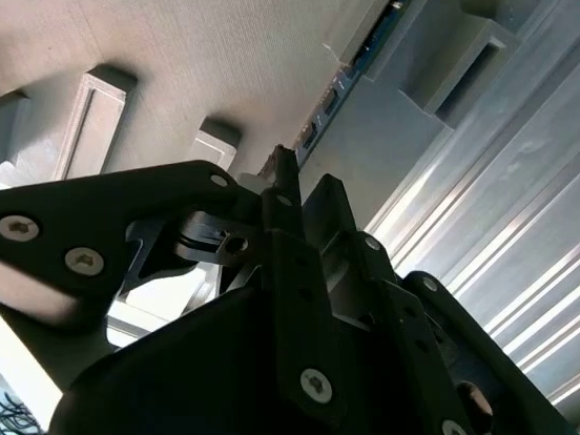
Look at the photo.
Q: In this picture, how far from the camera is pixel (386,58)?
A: about 13.9 centimetres
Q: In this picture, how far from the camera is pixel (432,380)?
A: about 8.1 centimetres
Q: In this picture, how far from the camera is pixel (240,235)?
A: about 11.4 centimetres
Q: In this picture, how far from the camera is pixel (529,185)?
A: about 19.9 centimetres
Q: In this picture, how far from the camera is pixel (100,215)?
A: about 8.3 centimetres
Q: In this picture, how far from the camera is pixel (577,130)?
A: about 18.5 centimetres
